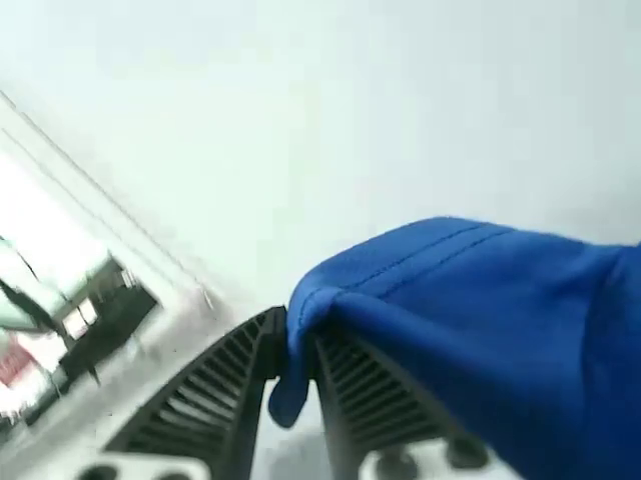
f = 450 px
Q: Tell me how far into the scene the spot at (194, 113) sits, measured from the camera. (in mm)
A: 558 mm.
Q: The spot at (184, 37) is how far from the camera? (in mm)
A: 538 mm.
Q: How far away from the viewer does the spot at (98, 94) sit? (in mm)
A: 581 mm.
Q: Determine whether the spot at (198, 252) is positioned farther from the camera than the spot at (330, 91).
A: Yes.
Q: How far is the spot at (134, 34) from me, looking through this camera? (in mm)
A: 551 mm.
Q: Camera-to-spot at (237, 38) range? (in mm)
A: 524 mm.
